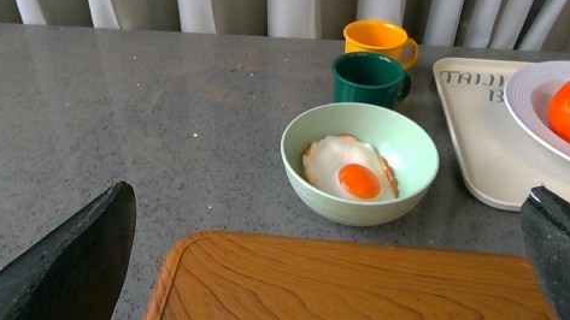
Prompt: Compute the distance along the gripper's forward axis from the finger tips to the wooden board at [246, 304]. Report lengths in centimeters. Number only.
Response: 13.0

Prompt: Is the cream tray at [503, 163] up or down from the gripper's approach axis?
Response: down

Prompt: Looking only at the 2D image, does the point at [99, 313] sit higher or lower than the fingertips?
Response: lower

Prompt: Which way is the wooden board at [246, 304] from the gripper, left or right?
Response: left

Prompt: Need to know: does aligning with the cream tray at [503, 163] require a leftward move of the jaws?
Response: no

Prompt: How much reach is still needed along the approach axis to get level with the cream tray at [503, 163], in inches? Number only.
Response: 11.6

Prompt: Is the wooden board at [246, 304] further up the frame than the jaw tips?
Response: no

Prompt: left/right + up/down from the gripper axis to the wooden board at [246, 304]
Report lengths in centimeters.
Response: left: 3.2; down: 20.9

